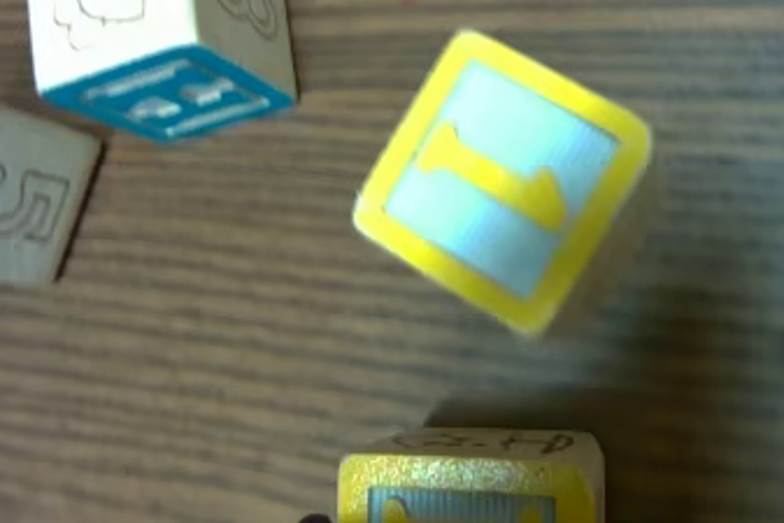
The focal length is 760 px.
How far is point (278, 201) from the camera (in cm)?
13.7
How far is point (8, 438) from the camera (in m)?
0.15
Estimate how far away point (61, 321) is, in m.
0.15
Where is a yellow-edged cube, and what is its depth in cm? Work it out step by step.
Location: (510, 189)
Opposite edges: (454, 290), (578, 85)
Apparent size = √((578 − 454)² + (290 − 85)²) = 240 px
Actual size ≈ 3.0 cm
Depth = focal length × actual size / apparent size = 760 × 3.0 / 240 = 9.5 cm
